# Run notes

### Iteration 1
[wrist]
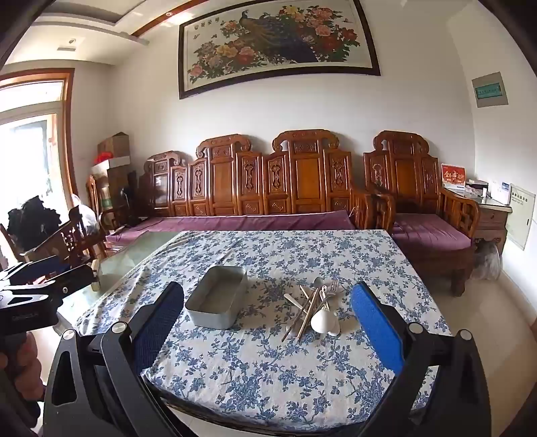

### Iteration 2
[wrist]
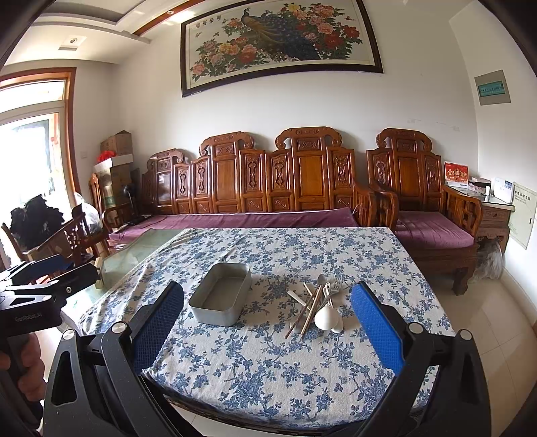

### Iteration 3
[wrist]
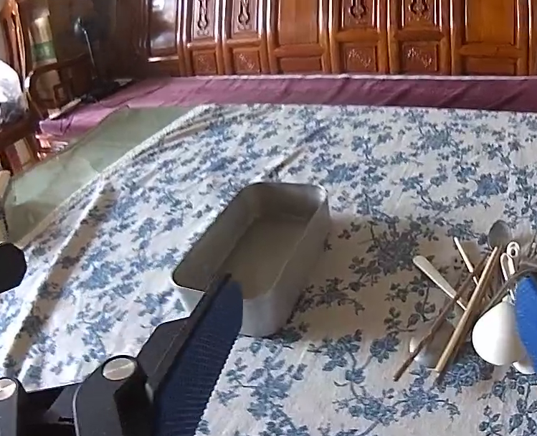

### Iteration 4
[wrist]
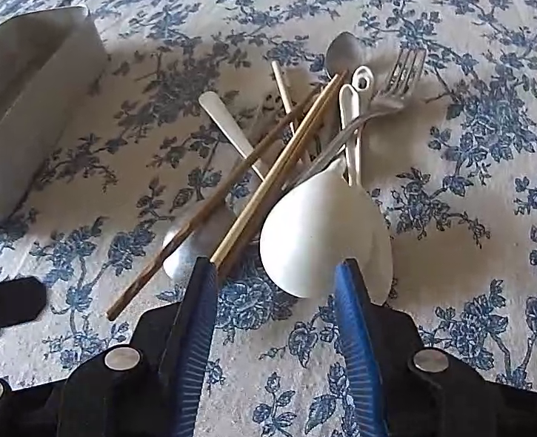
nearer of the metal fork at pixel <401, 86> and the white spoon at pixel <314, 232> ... white spoon
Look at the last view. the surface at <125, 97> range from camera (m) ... 0.34
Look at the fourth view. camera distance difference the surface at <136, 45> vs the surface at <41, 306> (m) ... 0.23
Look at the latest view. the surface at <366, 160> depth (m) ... 0.27
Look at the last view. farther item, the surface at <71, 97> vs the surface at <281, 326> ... surface at <71, 97>
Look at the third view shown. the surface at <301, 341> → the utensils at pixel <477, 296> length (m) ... 0.18
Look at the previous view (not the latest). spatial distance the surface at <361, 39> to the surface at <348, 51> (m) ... 0.07
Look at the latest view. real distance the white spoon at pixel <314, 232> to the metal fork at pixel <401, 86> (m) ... 0.15
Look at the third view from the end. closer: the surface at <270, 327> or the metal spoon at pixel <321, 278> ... surface at <270, 327>
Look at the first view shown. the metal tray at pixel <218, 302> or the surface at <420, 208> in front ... metal tray at pixel <218, 302>
